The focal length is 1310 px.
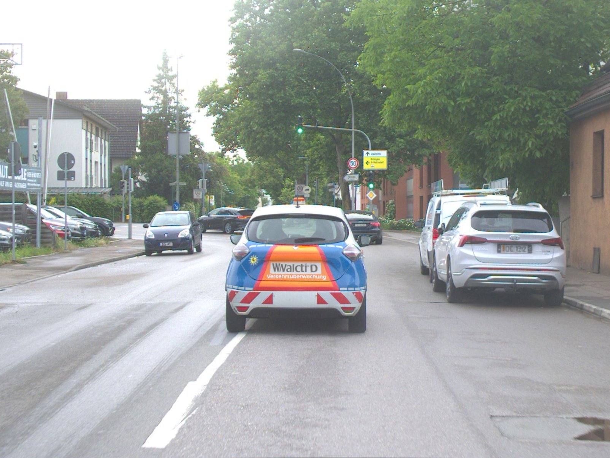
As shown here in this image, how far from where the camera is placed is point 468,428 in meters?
9.18

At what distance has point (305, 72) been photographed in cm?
7152

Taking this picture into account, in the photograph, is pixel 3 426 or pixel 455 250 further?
pixel 455 250

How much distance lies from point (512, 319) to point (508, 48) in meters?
13.9

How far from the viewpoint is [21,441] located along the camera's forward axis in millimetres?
8763

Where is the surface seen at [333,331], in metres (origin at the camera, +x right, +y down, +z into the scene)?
(0.35, 1.24, 15.82)

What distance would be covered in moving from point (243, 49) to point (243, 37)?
2284 mm

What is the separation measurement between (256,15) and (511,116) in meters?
45.2

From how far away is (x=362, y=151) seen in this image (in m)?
76.6

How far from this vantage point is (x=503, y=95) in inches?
1263

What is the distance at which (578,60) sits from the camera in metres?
31.6

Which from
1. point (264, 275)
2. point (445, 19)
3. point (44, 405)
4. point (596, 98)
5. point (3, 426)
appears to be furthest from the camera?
point (445, 19)

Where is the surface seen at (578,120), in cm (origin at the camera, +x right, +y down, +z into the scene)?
(645, -255, 3074)

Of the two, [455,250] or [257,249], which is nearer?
[257,249]

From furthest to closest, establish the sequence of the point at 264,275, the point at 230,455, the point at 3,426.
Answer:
1. the point at 264,275
2. the point at 3,426
3. the point at 230,455

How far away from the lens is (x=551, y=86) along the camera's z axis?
32794 millimetres

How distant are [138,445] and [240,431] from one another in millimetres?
812

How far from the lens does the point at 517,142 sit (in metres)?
31.4

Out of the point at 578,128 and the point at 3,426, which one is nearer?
the point at 3,426

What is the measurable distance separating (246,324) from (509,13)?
16.9m

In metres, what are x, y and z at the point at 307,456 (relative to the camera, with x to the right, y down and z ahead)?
(0.01, 1.39, 8.05)

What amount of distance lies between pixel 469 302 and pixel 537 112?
10655 mm

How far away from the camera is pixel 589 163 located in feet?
103
